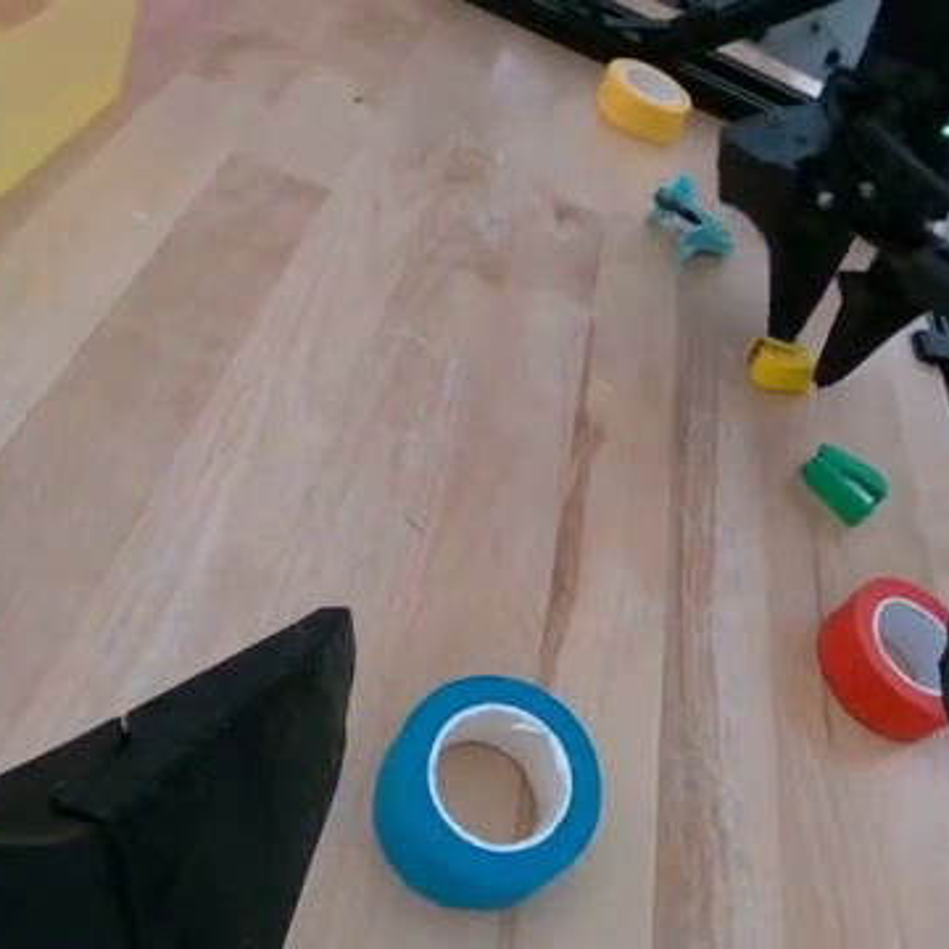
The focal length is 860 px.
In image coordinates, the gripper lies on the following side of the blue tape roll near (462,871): right.
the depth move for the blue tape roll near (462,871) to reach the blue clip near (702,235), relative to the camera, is farther
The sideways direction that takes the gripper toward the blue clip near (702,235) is right.
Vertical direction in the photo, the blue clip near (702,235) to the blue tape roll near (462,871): down.
